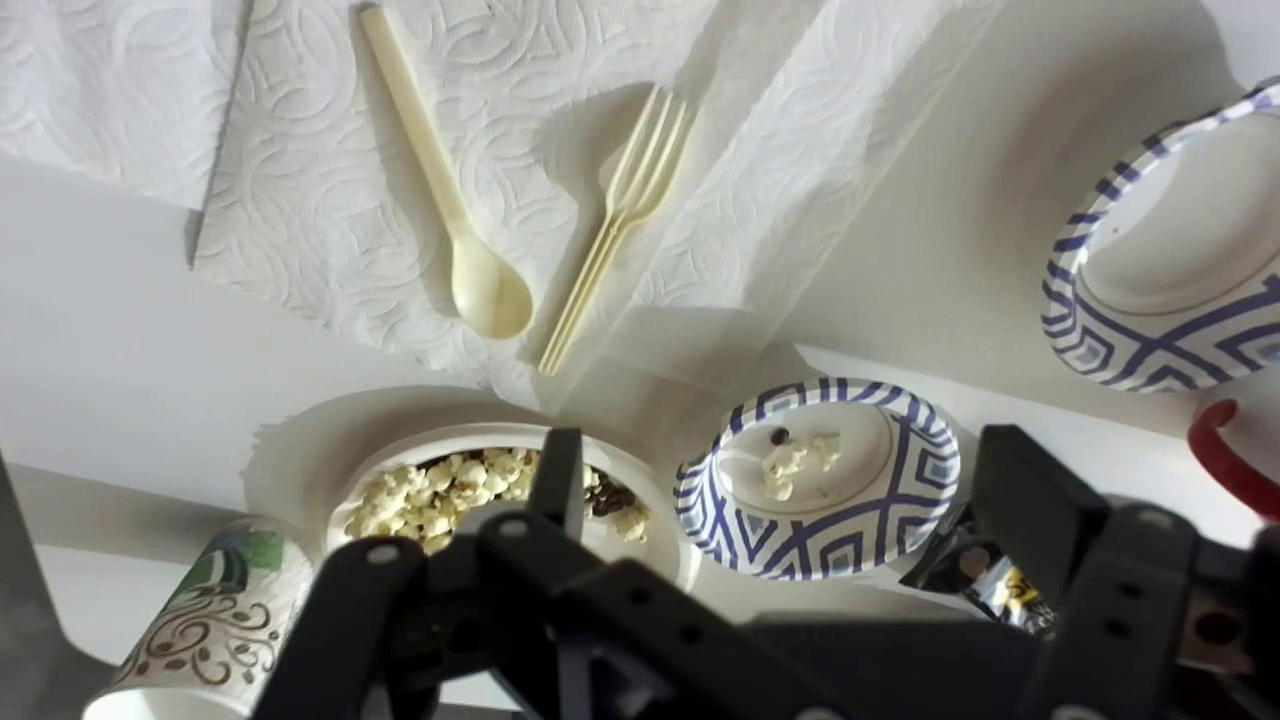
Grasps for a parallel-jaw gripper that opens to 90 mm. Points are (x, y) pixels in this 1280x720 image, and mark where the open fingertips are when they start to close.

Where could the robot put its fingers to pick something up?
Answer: [[425, 218], [503, 209]]

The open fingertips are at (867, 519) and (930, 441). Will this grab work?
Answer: No

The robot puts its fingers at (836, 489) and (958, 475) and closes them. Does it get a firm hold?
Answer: Yes

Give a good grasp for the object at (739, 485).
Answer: [[671, 417], [715, 427]]

